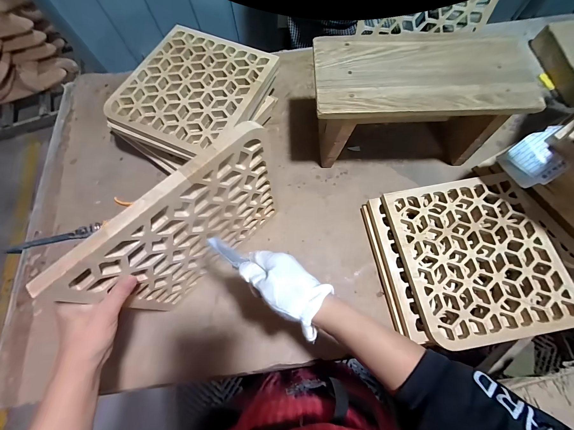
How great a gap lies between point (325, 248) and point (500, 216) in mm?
374

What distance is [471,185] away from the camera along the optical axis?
548mm

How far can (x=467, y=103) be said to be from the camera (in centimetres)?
43.9

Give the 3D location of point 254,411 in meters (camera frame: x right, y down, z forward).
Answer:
(-0.050, 0.304, 0.387)

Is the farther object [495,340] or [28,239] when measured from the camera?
[28,239]

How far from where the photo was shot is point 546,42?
29.86 inches

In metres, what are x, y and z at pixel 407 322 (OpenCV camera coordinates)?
(0.226, 0.200, 0.469)

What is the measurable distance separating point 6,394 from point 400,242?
0.797 meters

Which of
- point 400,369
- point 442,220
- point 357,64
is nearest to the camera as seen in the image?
point 400,369

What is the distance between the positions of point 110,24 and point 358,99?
6.238 feet

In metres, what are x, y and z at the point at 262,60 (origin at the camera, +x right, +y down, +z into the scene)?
(-0.058, -0.361, 0.586)

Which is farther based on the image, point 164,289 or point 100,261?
point 164,289

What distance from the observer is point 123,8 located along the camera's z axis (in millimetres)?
1517

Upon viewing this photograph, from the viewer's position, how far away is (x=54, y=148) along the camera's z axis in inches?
26.70

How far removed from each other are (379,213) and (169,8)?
8.044 ft

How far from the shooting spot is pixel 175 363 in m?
0.464

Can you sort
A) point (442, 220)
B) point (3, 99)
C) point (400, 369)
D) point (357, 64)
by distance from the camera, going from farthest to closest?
1. point (3, 99)
2. point (442, 220)
3. point (357, 64)
4. point (400, 369)

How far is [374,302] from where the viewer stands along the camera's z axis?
0.505 m

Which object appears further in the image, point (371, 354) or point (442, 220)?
point (442, 220)

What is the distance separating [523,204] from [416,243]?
268 millimetres

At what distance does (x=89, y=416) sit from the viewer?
284mm

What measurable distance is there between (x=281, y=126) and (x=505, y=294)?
61.0 centimetres

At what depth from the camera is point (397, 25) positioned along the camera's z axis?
0.675 metres
